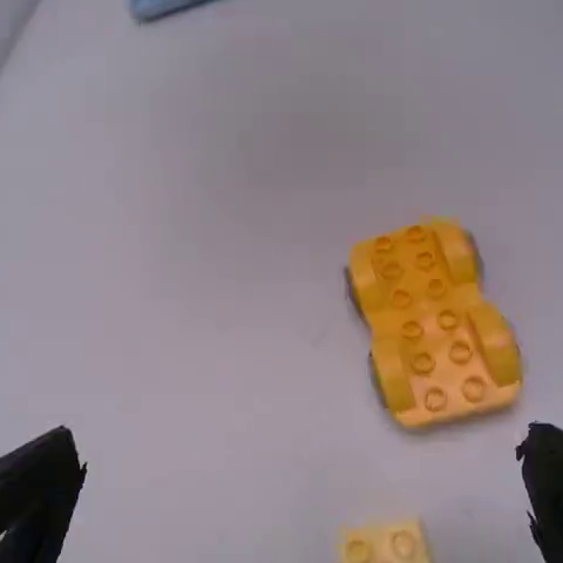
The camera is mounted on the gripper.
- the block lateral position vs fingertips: 3.1 cm right
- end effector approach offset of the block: 3.9 cm
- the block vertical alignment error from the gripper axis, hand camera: 8.9 cm down
